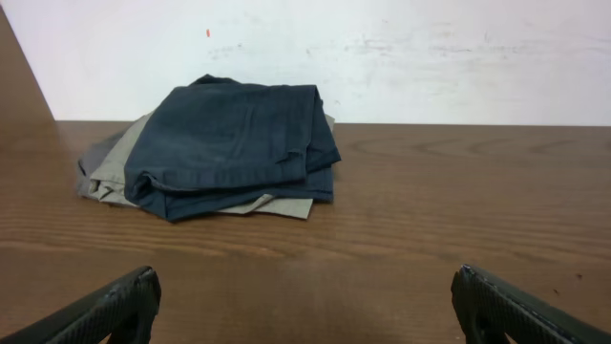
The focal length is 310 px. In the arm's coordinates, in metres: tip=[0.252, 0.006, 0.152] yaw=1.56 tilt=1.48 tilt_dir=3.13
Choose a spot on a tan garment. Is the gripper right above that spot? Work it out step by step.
Tan garment: at (114, 172)
Where the gripper would land: below the picture
Error right in the picture ≈ -0.244 m
Error up in the picture ≈ 0.269 m
Picture right, in the arm's axes = (cos(yaw), sin(yaw)) = (cos(1.56), sin(1.56)) = (0.011, 1.000)
Picture up, in the arm's axes = (-sin(yaw), cos(yaw)) = (-1.000, 0.011)
Move = error right * picture right + error up * picture up = -0.244 * (0.011, 1.000) + 0.269 * (-1.000, 0.011) = (-0.272, -0.241) m
Target = tip + move = (0.252, 0.006) + (-0.272, -0.241) = (-0.020, -0.235) m
Length of the move = sqrt((-0.272)^2 + (-0.241)^2) = 0.363 m
Lined up (within 0.02 m)? 0.363 >= 0.02, so no
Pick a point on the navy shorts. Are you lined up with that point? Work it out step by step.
Navy shorts: at (234, 134)
Where the gripper would land: below the picture
Error right in the picture ≈ -0.095 m
Error up in the picture ≈ 0.313 m
Picture right, in the arm's axes = (cos(yaw), sin(yaw)) = (cos(1.56), sin(1.56)) = (0.011, 1.000)
Picture up, in the arm's axes = (-sin(yaw), cos(yaw)) = (-1.000, 0.011)
Move = error right * picture right + error up * picture up = -0.095 * (0.011, 1.000) + 0.313 * (-1.000, 0.011) = (-0.314, -0.092) m
Target = tip + move = (0.252, 0.006) + (-0.314, -0.092) = (-0.062, -0.086) m
Length of the move = sqrt((-0.314)^2 + (-0.092)^2) = 0.327 m
Lined up (within 0.02 m)? 0.327 >= 0.02, so no
